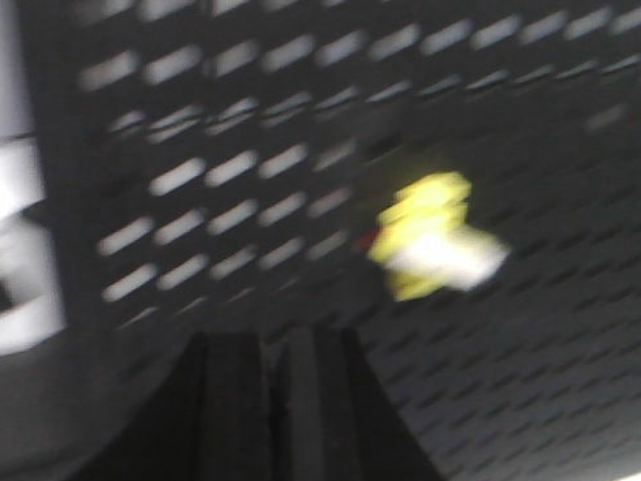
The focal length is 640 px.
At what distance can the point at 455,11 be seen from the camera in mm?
194

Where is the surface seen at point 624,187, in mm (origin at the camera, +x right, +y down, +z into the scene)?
(115, -21, 256)

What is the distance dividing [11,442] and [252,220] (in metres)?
0.150

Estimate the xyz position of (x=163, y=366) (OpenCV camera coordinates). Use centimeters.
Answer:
(-5.3, 4.3, 21.8)

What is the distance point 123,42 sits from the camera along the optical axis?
0.164 meters

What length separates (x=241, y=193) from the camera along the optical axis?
198 millimetres

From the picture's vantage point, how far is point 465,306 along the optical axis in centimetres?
25.7

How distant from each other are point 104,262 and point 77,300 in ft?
0.049

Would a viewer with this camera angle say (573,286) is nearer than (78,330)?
No

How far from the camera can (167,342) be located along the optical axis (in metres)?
0.214

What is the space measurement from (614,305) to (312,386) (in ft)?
0.768

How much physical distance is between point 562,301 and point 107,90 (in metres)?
0.200

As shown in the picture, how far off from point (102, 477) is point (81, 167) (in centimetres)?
12.3

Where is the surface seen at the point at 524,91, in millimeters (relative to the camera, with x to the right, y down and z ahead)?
(67, -49, 217)

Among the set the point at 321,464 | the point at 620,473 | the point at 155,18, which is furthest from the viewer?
the point at 620,473

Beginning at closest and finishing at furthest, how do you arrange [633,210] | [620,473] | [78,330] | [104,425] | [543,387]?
[78,330], [104,425], [633,210], [543,387], [620,473]

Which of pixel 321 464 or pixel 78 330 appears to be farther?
pixel 78 330

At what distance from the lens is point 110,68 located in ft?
0.547

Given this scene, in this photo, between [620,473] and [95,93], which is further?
[620,473]

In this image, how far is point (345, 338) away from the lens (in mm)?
107

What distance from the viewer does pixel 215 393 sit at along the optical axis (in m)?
0.089

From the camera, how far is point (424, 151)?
215mm

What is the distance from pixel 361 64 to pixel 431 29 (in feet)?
0.078
